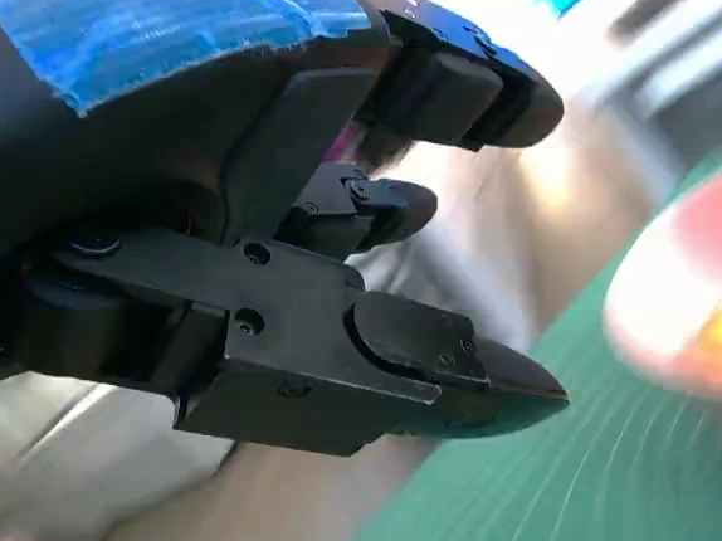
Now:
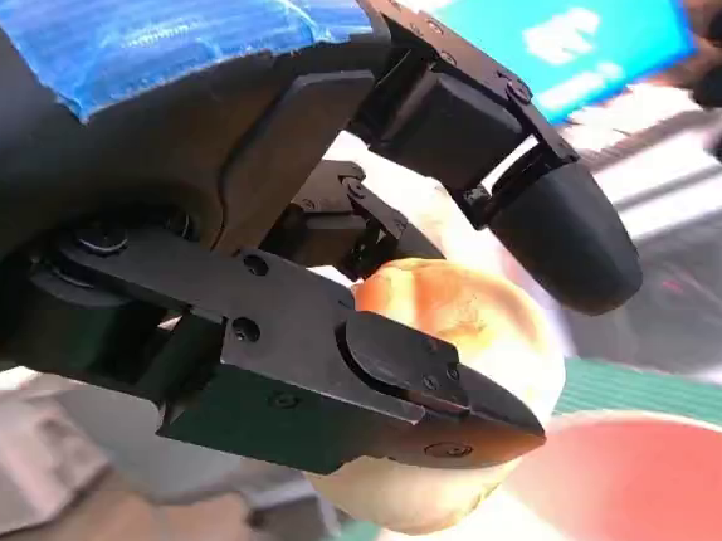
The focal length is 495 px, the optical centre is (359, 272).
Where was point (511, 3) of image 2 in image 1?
out of view
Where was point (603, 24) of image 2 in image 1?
out of view
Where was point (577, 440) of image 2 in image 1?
out of view
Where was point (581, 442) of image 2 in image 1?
out of view
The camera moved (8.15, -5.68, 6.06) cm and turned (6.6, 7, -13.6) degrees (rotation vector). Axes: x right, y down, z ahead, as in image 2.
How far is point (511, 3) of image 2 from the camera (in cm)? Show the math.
Match in image 1: out of view, so can't triangulate
Estimated depth ≈ 101.7 cm
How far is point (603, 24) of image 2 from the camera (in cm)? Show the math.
Match in image 1: out of view, so can't triangulate
Estimated depth ≈ 103.3 cm
